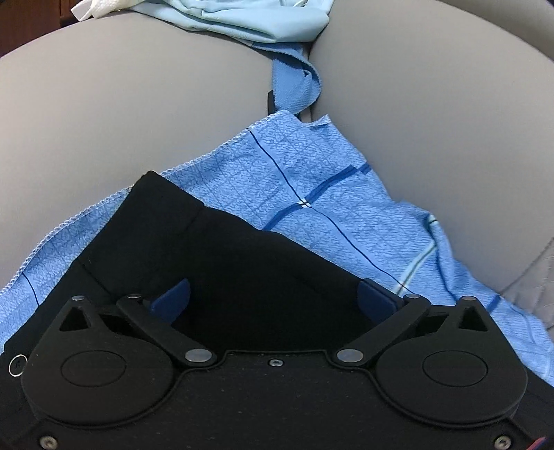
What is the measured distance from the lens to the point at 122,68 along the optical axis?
0.497 feet

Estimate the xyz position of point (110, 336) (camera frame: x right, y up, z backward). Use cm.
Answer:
(-4.9, -3.3, -6.2)

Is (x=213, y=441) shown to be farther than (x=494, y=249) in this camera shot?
No

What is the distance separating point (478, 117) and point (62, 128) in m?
0.316

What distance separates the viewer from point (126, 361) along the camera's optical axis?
0.176 feet

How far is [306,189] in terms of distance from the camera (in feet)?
0.674

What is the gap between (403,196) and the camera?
0.209 m

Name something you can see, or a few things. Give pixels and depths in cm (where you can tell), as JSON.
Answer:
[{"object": "crumpled light blue garment", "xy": [259, 17], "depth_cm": 19.3}, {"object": "black pants", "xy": [225, 259]}, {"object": "sofa cushions", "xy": [121, 104], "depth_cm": 15.2}, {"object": "blue checked cloth", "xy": [305, 179], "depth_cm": 20.5}]

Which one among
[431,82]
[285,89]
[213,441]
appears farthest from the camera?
[285,89]

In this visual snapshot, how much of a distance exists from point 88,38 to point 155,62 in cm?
8.0

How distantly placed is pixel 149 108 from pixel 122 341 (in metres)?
0.166

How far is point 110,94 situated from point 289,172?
0.154m

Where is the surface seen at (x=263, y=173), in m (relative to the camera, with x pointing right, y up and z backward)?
(-0.008, 0.040, -0.199)

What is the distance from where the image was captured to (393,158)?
21.0cm

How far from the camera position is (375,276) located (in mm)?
168

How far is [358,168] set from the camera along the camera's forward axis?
0.207 metres

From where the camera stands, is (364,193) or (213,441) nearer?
(213,441)

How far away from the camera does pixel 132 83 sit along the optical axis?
0.156 metres
